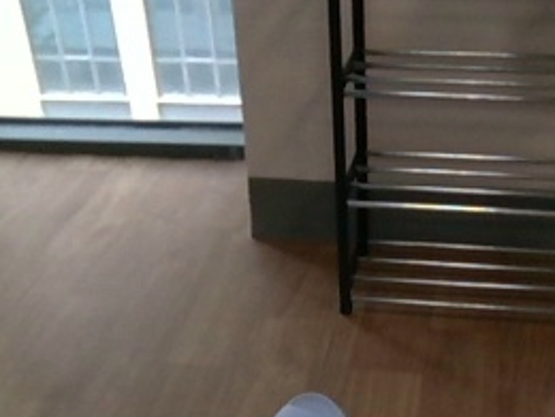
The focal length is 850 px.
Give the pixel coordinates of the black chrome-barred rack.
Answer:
(521, 97)

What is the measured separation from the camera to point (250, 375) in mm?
1092

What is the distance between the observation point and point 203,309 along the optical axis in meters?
1.238

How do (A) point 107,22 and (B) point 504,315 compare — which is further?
(A) point 107,22

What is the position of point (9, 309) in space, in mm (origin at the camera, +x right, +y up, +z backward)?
(-386, -149, -1274)

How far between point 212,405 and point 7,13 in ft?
3.855

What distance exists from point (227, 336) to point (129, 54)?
0.904m

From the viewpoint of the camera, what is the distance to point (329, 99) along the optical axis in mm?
1267

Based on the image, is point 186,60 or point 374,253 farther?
point 186,60

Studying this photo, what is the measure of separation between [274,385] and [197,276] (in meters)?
0.304

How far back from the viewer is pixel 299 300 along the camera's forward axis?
4.081 feet

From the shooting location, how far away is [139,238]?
144.9 cm

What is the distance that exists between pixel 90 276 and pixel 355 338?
44.3 centimetres

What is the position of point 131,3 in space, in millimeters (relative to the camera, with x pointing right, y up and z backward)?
(-296, 418, -1849)

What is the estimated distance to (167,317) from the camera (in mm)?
1227

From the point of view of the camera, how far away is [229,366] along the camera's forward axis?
1.110 metres

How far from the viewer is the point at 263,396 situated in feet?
3.445
